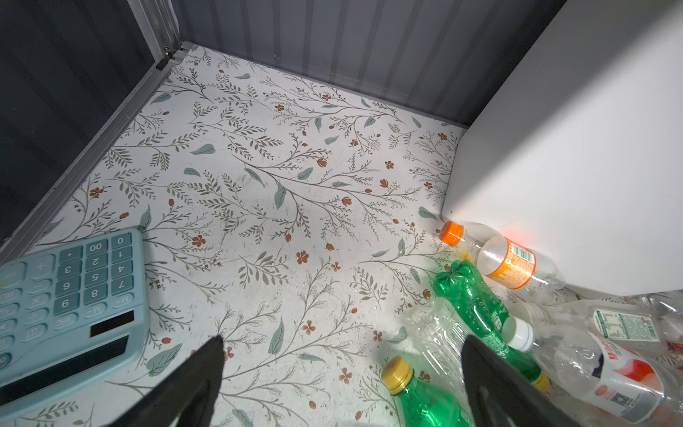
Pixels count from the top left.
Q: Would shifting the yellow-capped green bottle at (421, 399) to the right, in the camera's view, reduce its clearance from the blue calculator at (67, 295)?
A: No
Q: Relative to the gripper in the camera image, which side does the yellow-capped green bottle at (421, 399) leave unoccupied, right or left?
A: Left
